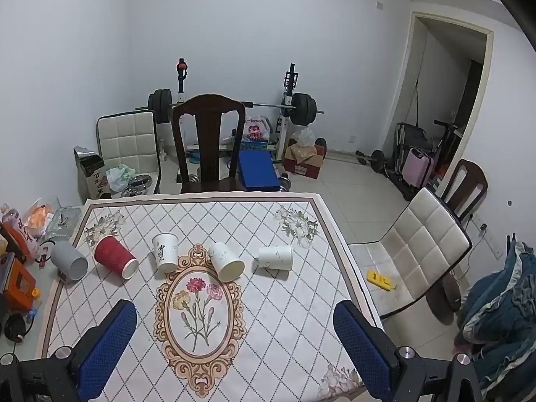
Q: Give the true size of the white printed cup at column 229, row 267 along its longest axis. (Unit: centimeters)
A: about 10.4 centimeters
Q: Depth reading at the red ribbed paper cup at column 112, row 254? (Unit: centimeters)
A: about 54.6 centimeters
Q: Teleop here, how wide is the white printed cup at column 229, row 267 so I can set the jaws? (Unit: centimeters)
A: about 6.1 centimeters
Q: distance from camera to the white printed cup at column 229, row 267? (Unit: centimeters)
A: about 56.1 centimeters
